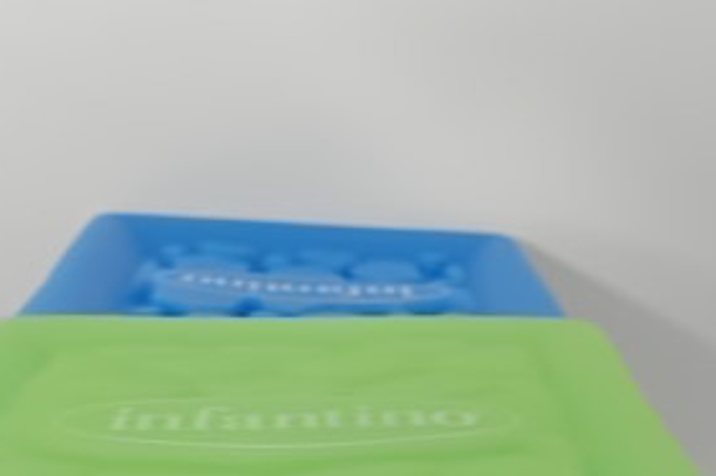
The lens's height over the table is one hundred sixty millimetres.
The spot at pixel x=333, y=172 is zero millimetres above the table.
